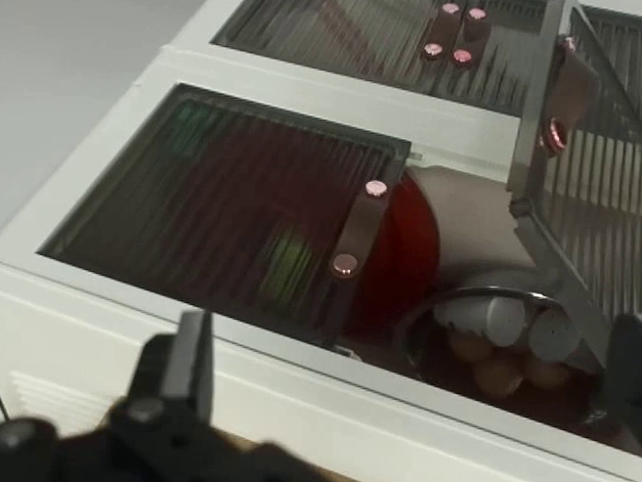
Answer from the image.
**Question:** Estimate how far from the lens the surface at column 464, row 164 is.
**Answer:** 55 centimetres, roughly.

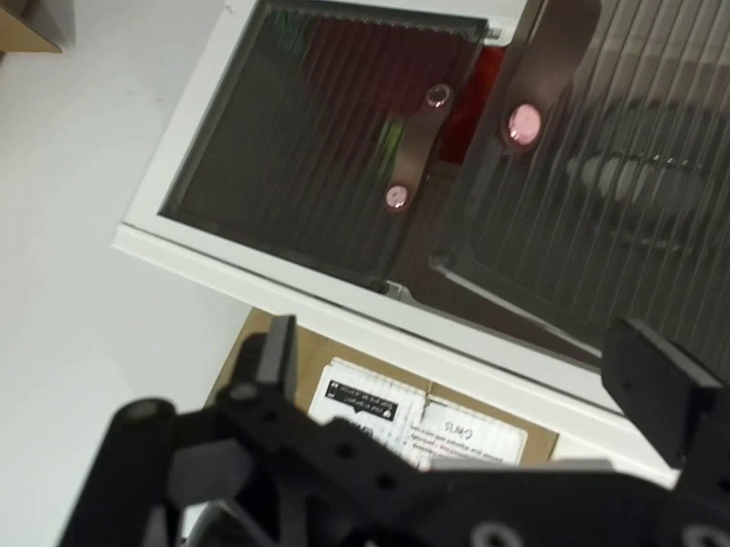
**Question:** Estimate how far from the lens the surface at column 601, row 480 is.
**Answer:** 10 centimetres, roughly.

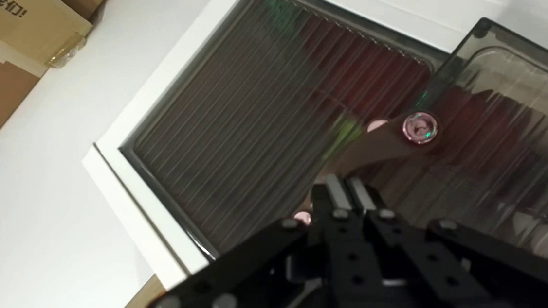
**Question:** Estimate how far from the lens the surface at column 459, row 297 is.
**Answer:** 8 centimetres, roughly.

